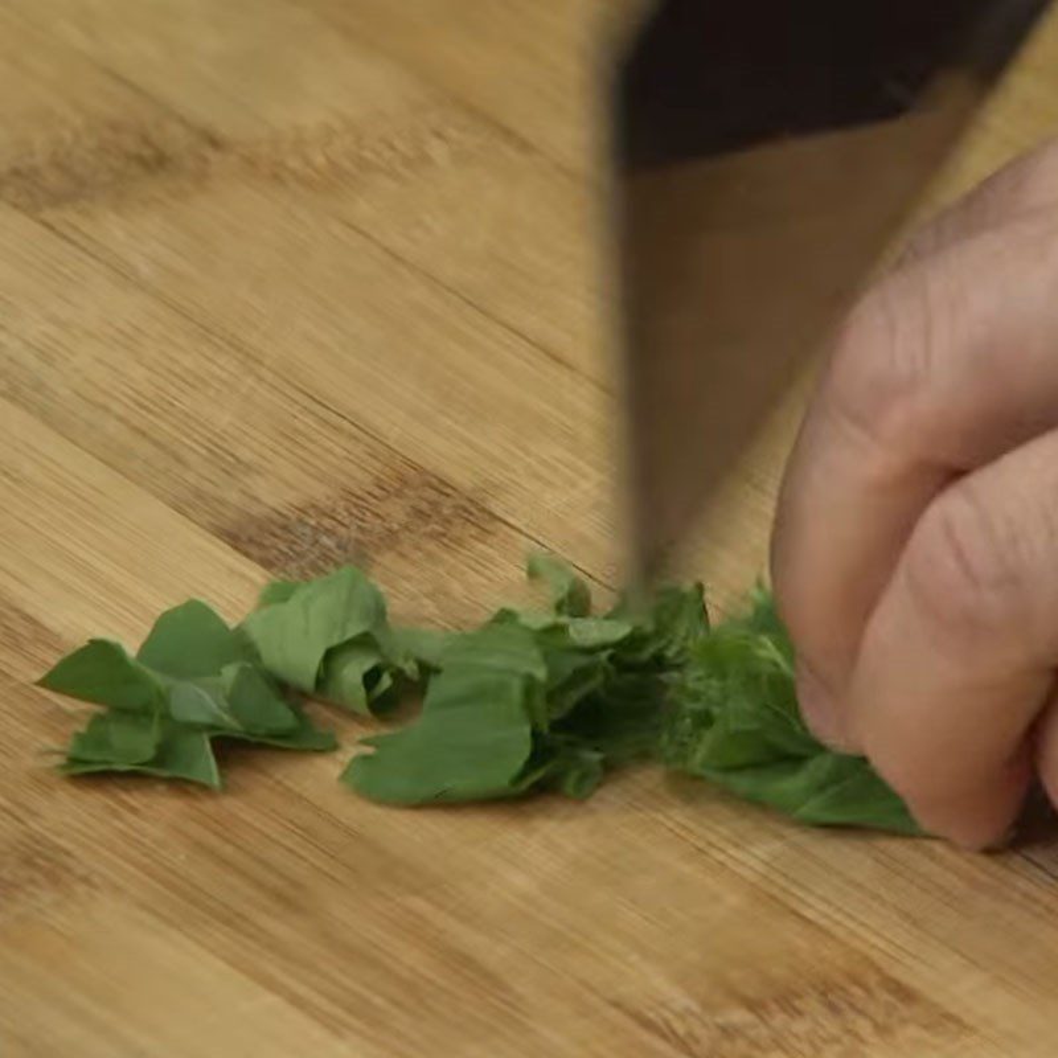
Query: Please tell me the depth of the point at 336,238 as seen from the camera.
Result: 23.4 inches.
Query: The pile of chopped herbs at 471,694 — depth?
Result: 20.5 inches.
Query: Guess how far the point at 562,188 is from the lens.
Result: 23.8 inches.
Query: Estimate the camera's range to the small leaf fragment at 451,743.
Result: 20.3 inches.
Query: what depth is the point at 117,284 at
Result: 22.9 inches.
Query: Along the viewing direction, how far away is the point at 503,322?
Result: 22.9 inches.
